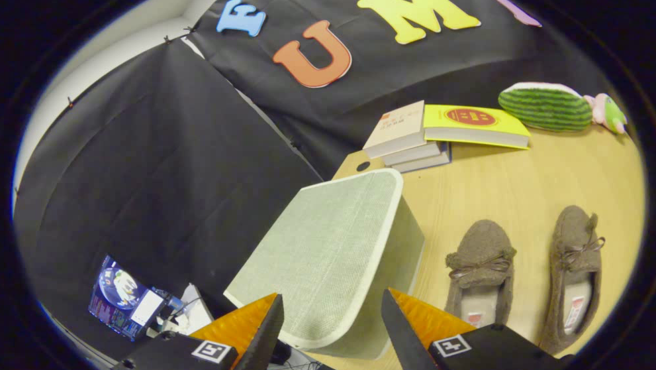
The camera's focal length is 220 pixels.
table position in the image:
<494, 178>
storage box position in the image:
<328, 250>
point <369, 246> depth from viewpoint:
19.5 cm
